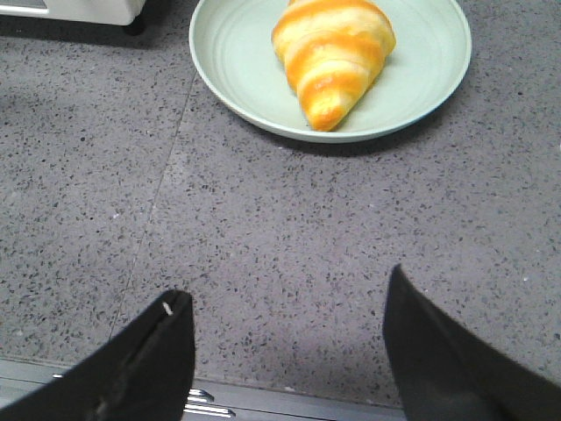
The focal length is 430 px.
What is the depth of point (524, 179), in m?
0.274
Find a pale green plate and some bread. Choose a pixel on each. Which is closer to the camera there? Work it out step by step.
Pale green plate: at (232, 54), depth ≈ 32.6 cm
Bread: at (331, 44), depth ≈ 27.5 cm
Compare the depths: 27.5 < 32.6
Closer: bread
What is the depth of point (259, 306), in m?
0.236
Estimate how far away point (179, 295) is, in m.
0.107
